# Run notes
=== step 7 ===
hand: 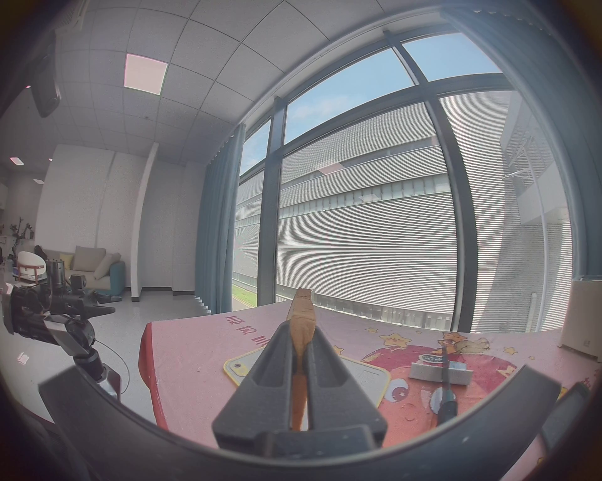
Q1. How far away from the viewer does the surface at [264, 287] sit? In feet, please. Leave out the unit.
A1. 4.8

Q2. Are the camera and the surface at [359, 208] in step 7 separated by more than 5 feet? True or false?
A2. false

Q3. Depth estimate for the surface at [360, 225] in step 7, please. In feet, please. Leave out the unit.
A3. 3.3

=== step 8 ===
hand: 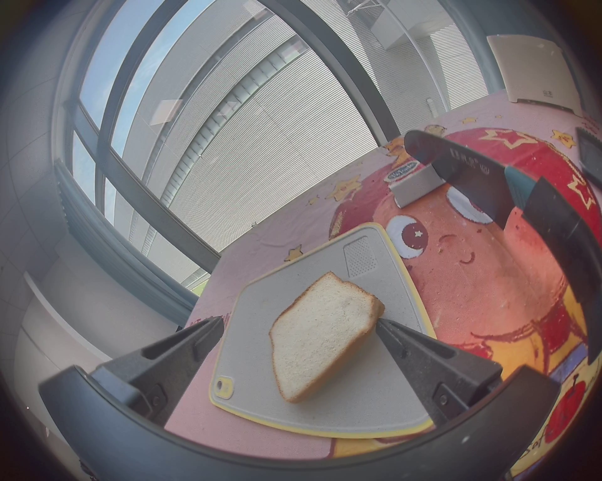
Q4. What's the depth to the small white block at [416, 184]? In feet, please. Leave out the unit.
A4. 0.5

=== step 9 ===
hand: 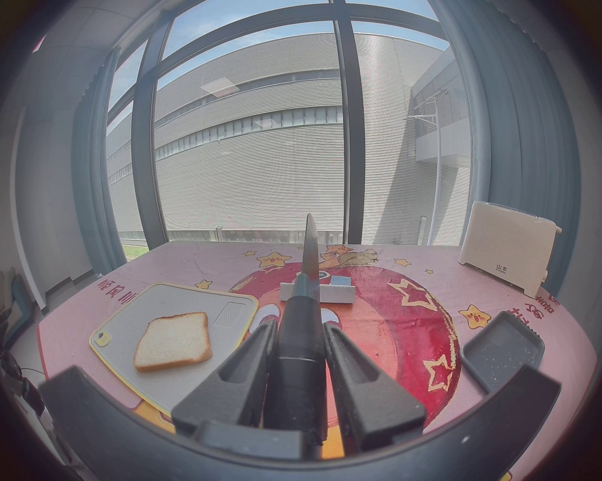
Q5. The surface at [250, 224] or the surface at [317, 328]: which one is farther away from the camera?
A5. surface at [250, 224]

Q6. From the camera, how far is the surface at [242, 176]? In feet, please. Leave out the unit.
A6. 2.9

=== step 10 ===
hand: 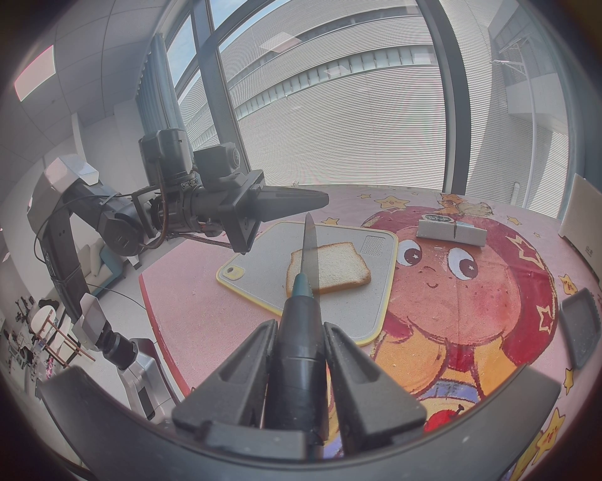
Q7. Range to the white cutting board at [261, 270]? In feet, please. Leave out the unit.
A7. 0.8

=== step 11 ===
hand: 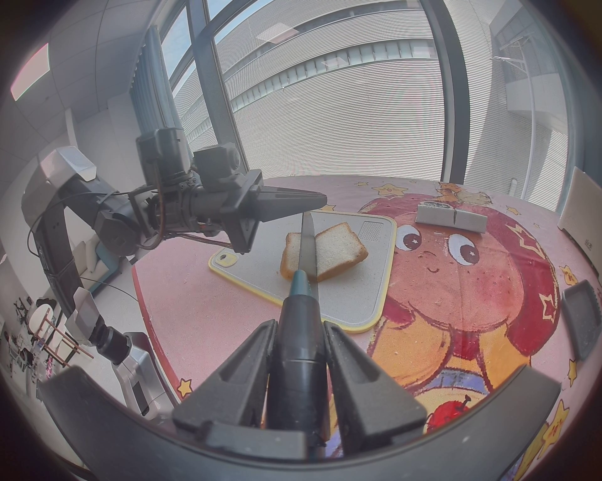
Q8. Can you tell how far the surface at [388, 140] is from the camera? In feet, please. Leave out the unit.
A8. 2.2

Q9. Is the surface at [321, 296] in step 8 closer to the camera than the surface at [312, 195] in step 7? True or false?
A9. true

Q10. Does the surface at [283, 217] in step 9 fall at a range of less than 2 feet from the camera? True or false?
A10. false

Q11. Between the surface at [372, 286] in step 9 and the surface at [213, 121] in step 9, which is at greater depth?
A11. surface at [213, 121] in step 9

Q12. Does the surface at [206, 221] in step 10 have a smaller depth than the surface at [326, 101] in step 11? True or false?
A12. true

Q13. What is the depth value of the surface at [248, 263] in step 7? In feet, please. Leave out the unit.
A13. 6.2

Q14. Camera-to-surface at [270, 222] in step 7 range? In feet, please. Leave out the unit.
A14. 5.1

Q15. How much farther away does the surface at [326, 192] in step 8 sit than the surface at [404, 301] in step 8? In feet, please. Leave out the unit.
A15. 0.8

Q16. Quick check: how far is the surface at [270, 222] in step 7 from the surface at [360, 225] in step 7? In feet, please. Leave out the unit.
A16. 2.8

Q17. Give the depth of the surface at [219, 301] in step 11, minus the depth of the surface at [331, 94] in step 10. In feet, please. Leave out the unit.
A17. -1.6

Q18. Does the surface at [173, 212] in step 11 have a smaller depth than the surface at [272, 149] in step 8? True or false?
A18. true

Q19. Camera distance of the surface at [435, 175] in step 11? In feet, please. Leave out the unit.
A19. 2.1

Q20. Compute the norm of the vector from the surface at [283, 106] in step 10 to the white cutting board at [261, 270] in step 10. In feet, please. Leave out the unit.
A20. 3.5

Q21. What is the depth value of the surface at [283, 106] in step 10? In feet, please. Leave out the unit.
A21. 2.8

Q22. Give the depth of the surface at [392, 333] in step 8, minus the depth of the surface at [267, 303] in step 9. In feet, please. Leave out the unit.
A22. -0.6

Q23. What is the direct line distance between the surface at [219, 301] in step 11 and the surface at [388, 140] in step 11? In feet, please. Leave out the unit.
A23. 3.1

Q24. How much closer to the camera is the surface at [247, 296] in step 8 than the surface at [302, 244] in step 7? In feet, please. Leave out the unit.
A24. 3.6

